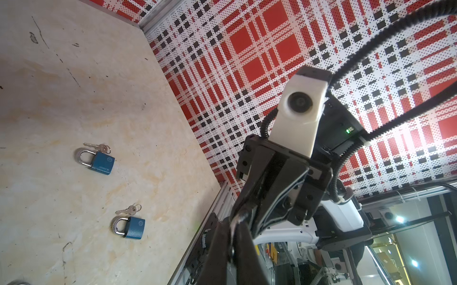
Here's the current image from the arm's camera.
If the gripper slid straight sideways into the blue padlock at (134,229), which side of the blue padlock, as the camera sees it, would take the hit, right or left?
A: left B: right
Answer: B
To place a caption next to the silver key at (102,147) outside the gap between the silver key at (102,147) and the gripper, should it sit to the left or right of the silver key at (102,147)?
A: right B: left
Answer: B
If you convert top-origin pixel y to y-up coordinates using y' = height - y, which has the smaller y', the blue padlock or the silver key at (102,147)?
A: the silver key B: the blue padlock
Answer: B
Of two statements, 'the blue padlock is left of the centre' and 'the blue padlock is right of the centre', which is false, the first or the second?
A: the first B: the second
Answer: B
